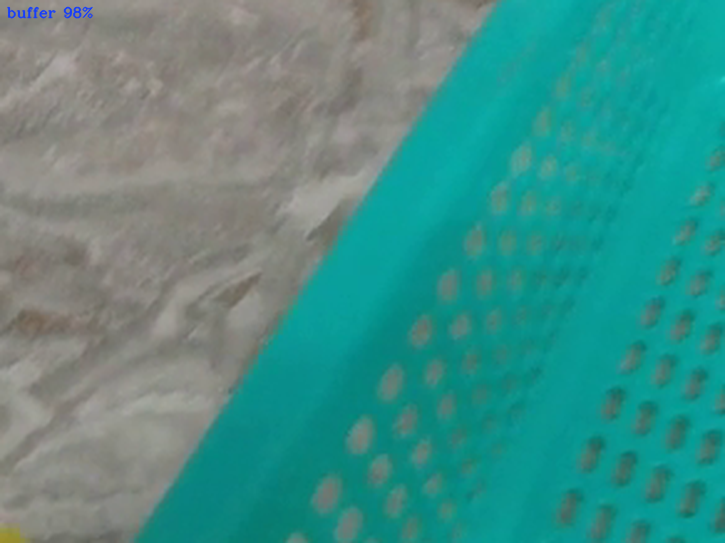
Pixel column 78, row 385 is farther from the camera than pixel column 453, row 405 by 2.6 inches.
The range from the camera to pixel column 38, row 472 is 10.0 inches.
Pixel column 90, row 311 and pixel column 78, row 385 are 0.9 inches apart.
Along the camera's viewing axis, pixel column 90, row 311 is 10.8 inches out.
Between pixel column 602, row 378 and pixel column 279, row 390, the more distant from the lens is pixel column 602, row 378.
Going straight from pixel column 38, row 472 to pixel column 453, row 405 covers 4.4 inches.
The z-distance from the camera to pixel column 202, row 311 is 10.8 inches.
